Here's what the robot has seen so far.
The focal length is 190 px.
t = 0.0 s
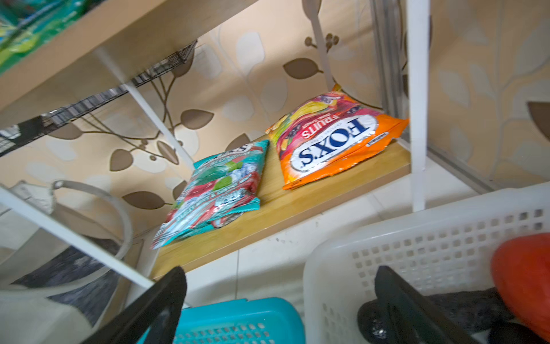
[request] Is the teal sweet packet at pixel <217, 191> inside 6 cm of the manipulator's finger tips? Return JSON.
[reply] {"value": false}
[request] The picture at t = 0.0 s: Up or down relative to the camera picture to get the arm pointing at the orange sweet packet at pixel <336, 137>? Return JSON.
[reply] {"value": "up"}
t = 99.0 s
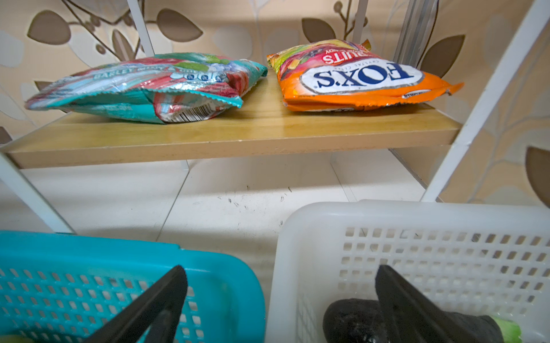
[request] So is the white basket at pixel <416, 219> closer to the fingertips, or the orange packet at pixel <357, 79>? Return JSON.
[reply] {"value": "white basket"}
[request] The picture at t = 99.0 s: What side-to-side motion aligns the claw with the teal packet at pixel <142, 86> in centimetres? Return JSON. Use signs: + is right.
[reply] {"right_cm": -8.0}
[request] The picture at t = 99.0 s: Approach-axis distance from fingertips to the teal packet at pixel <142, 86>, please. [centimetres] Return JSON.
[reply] {"value_cm": 6.0}
